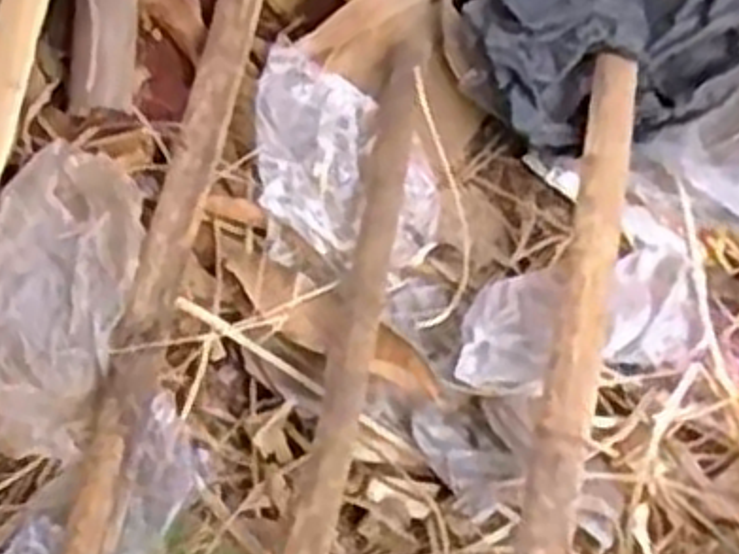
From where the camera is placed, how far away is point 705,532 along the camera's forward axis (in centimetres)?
77.4

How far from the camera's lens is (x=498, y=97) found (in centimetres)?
91.7

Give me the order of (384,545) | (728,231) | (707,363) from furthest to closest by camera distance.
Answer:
(728,231)
(707,363)
(384,545)

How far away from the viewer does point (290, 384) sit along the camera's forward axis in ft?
2.455

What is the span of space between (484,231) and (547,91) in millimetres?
108

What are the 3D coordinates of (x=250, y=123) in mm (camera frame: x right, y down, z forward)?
(-82, -104, 843)

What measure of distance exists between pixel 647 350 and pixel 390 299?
16.4 cm

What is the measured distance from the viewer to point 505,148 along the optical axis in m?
0.918

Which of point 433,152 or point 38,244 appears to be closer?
point 38,244

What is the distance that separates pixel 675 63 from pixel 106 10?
1.370 ft

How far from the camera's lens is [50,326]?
724 millimetres

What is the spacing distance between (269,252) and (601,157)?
0.240 meters

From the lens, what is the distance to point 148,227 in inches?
30.64

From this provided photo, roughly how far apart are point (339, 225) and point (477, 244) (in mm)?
99

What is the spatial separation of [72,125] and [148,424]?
0.752ft

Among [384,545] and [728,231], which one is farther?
[728,231]

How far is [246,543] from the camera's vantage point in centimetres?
69.5

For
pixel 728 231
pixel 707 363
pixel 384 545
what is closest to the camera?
pixel 384 545

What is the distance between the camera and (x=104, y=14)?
0.819 metres

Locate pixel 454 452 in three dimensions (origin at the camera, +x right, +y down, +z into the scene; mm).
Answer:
(49, 104, 739)

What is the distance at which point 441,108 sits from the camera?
2.967 ft

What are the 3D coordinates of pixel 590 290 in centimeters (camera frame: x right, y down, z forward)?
(13.2, 0.9, 77.6)
